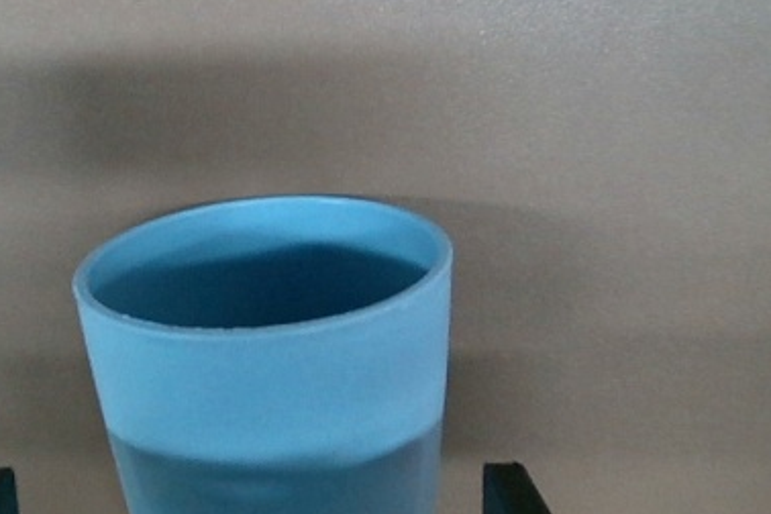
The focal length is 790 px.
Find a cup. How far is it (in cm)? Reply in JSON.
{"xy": [266, 335], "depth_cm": 14.2}
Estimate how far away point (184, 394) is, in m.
0.15
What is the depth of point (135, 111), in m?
0.20
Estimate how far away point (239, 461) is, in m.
0.15
